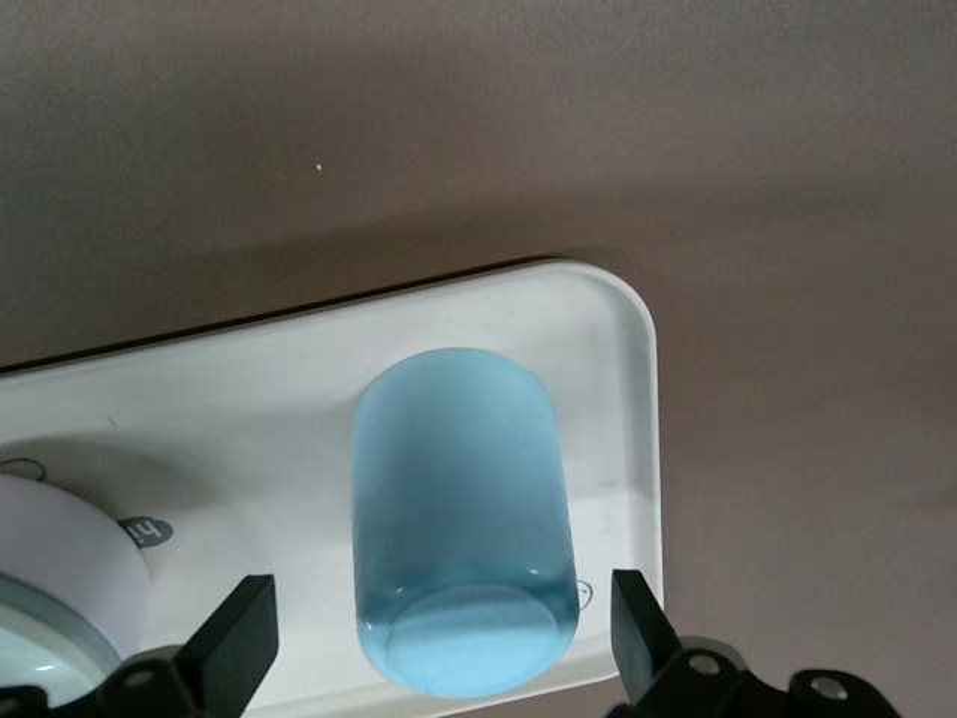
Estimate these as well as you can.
Between the white bowl-like cup at (62,578) and the light blue cup at (456,516), which lies closer to the gripper fingers? -> the light blue cup
